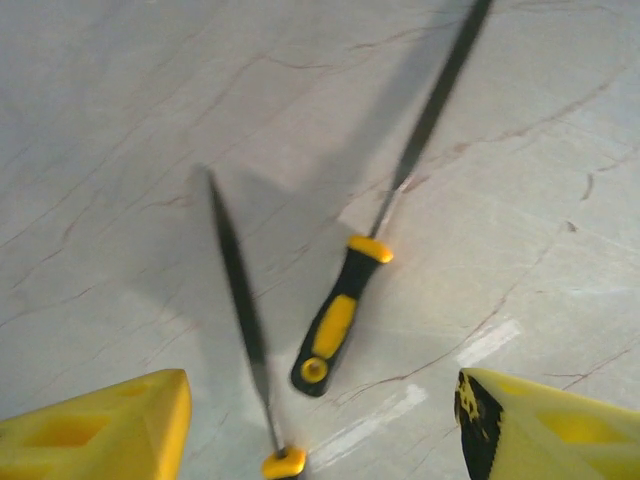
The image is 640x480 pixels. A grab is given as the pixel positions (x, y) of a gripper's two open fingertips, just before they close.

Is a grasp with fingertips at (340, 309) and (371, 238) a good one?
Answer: No

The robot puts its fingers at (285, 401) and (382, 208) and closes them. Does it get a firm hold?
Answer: Yes

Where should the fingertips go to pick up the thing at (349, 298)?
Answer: [[292, 290], [383, 332]]

